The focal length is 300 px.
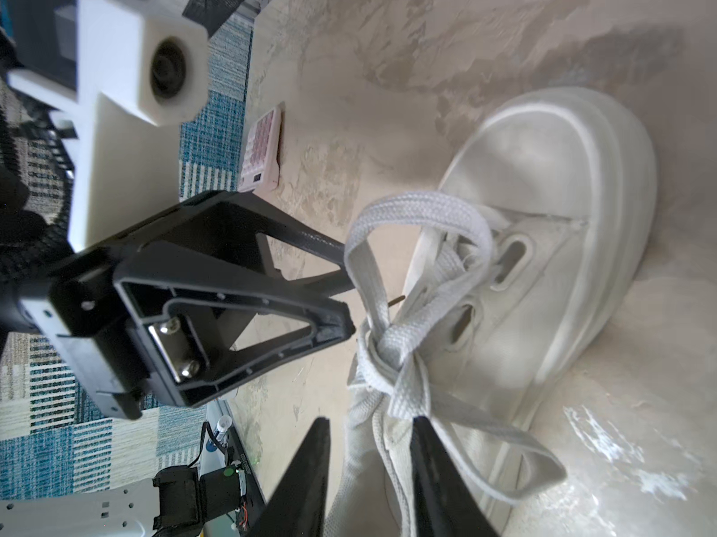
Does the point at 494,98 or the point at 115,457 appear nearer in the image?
the point at 494,98

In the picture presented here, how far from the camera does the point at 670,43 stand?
119 mm

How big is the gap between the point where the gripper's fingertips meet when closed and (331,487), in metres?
0.271

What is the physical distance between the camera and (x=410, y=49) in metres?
0.240

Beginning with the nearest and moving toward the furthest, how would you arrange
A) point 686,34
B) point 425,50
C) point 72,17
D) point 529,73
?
1. point 72,17
2. point 686,34
3. point 529,73
4. point 425,50

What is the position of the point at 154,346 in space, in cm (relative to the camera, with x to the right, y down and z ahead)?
(-7.6, 2.7, 11.6)

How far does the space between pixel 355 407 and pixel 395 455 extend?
0.025 m

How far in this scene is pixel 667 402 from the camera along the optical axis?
11.9cm

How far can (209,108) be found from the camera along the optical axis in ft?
2.063

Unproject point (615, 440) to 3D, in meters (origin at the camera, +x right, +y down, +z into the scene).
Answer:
(0.116, 0.073, 0.133)

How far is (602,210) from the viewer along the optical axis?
4.07 inches

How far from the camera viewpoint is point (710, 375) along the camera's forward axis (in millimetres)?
110

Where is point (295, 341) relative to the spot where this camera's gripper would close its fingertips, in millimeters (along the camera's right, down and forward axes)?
(-28, -22, 27)

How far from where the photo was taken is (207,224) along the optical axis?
0.487 ft

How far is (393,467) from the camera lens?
12.8 centimetres

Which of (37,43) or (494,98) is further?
(494,98)

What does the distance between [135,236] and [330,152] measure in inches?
9.65

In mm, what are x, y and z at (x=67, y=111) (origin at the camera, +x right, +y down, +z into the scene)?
(-95, -49, 103)

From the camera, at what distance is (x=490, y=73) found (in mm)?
183

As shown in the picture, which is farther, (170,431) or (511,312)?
(170,431)

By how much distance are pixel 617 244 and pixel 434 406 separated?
0.086 meters

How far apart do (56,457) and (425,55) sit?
3.077 feet

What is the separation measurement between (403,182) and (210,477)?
534 mm

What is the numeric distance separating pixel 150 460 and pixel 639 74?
1.022 metres

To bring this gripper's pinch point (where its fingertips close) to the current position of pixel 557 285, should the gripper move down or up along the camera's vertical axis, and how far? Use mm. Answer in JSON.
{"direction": "up", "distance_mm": 44}

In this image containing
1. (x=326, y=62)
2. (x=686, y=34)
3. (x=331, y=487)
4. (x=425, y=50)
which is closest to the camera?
(x=686, y=34)

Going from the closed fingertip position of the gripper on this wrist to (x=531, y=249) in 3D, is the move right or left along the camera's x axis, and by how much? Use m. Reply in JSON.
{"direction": "right", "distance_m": 0.064}
